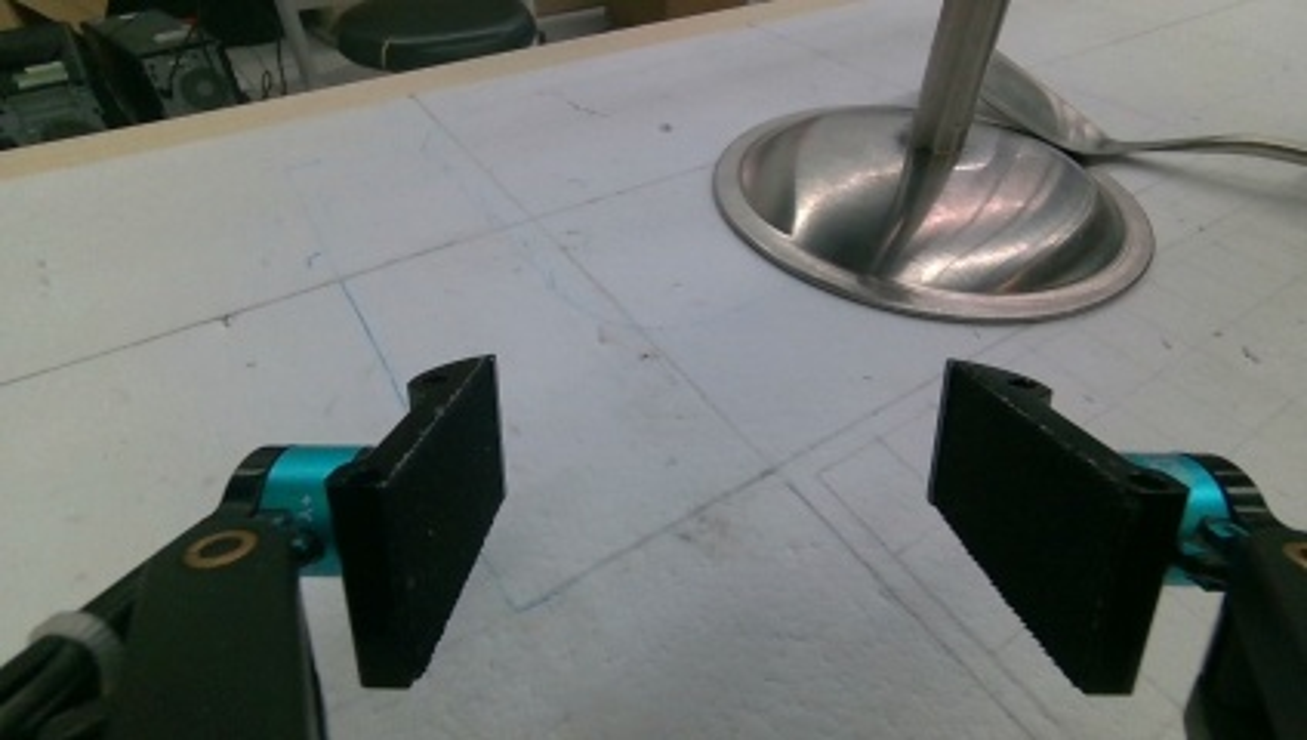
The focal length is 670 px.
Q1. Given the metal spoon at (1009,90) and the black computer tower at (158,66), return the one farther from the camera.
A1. the black computer tower

